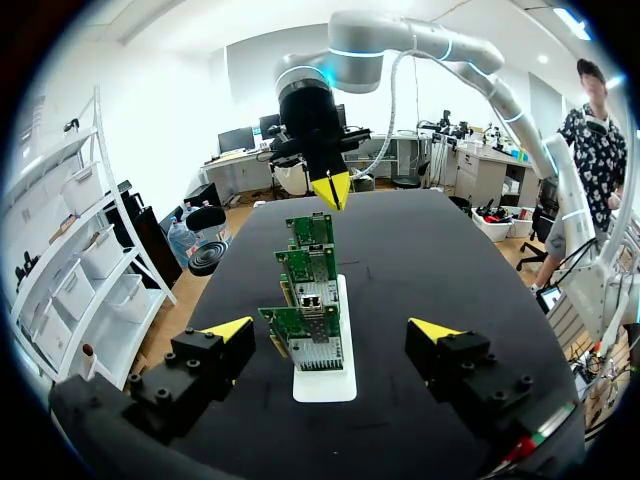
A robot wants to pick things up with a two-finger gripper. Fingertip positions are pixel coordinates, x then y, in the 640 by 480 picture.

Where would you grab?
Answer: [[255, 322], [352, 325]]

